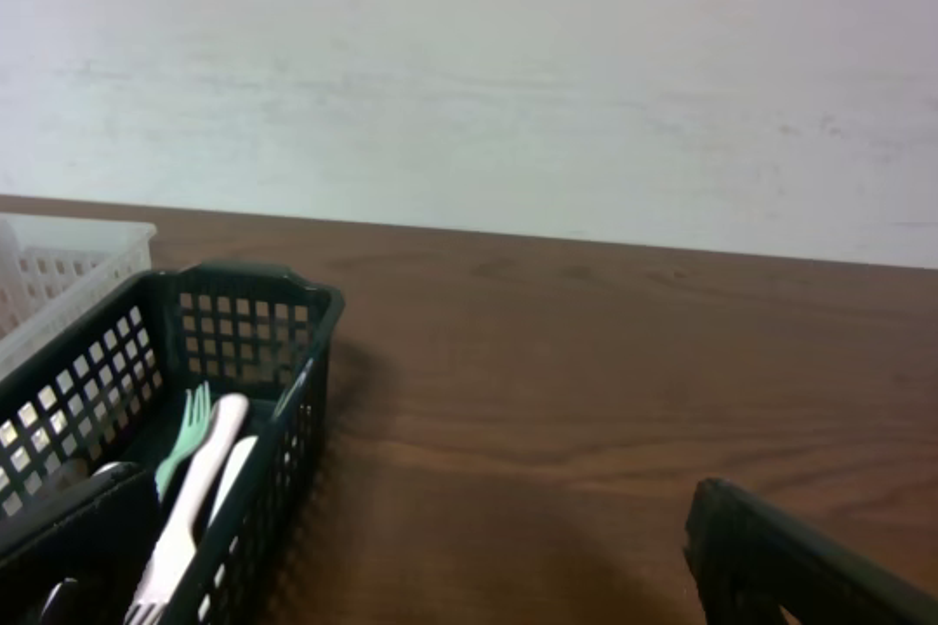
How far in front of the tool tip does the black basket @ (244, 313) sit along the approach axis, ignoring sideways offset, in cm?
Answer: about 25.4 cm
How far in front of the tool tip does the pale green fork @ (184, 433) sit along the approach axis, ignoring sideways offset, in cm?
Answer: about 19.8 cm
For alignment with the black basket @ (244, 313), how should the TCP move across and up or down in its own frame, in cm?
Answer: 11.3 cm left, then 8.0 cm down
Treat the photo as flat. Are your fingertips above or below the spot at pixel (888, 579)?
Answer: above
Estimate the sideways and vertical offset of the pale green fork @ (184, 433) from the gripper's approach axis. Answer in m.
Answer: 0.139 m left, then 0.132 m down
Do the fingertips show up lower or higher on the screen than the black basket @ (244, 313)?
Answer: lower
